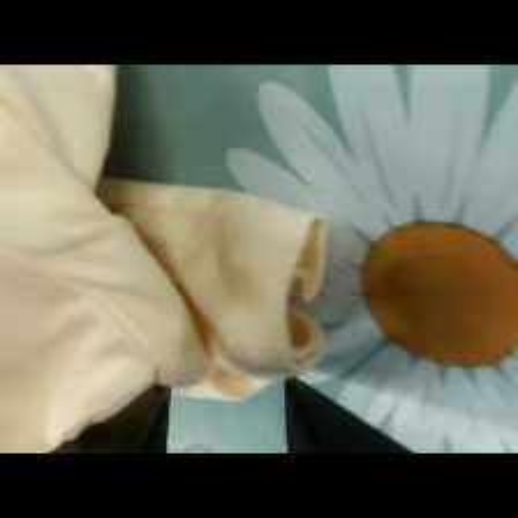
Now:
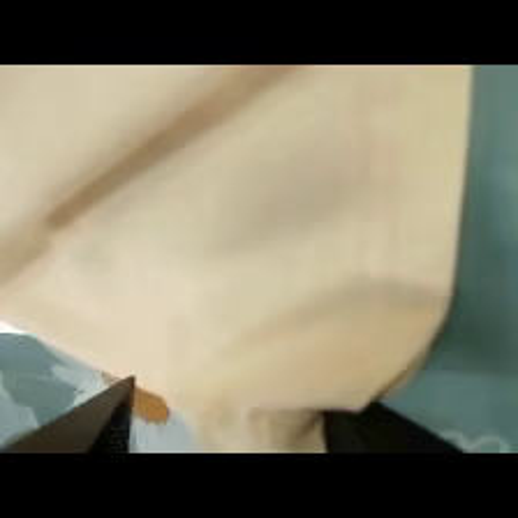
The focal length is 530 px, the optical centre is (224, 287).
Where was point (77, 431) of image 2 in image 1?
on the gripper
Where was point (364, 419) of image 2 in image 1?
on the gripper
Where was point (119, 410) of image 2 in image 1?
on the gripper
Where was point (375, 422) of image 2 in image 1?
on the gripper
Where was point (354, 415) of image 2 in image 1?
on the gripper
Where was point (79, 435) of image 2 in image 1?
on the gripper
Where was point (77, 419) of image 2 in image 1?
on the gripper
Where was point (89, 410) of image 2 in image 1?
on the gripper
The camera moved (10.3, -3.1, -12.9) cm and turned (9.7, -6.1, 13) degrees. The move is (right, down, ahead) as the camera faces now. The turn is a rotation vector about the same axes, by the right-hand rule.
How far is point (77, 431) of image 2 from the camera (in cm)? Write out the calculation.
Same point in image 1: it moves with the camera, so can't triangulate
Depth ≈ 14.3 cm
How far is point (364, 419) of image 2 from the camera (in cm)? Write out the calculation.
Same point in image 1: it moves with the camera, so can't triangulate
Depth ≈ 15.5 cm
